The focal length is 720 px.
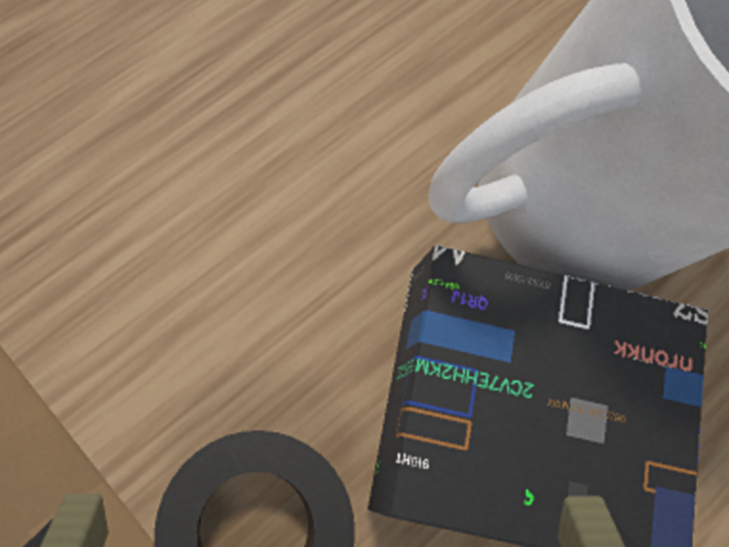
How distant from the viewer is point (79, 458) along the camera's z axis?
0.694ft

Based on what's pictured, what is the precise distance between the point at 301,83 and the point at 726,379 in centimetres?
17.7

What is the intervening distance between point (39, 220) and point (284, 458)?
0.109m

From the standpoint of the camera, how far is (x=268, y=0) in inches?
10.19

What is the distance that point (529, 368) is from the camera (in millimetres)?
207

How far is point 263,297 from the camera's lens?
231 mm

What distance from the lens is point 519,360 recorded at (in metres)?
0.207

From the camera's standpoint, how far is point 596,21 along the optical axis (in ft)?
0.572

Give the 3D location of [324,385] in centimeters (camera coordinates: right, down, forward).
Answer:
(-1.3, 3.5, 22.8)

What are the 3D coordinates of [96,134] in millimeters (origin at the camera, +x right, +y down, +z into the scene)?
(-89, -46, 236)

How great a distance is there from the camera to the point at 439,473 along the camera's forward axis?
0.641 feet

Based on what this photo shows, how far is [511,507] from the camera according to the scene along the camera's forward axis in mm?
196

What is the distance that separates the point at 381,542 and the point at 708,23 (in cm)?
18.3
